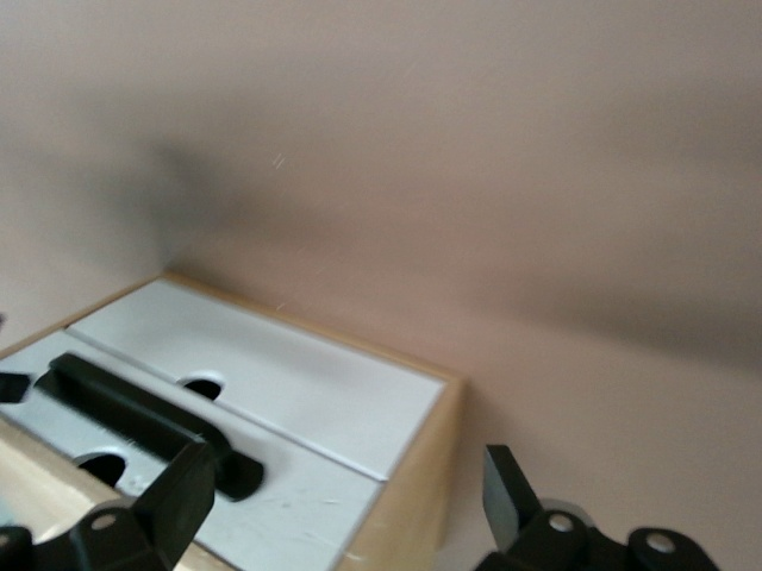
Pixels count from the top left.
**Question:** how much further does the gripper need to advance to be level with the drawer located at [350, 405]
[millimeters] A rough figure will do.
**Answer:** ~148 mm.

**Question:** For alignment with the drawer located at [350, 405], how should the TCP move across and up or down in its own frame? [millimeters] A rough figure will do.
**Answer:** 11 mm left, then 38 mm down.

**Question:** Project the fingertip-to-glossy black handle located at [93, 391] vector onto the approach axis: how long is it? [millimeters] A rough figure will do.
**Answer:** ~148 mm.

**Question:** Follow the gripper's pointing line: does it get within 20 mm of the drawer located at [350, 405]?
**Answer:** No.

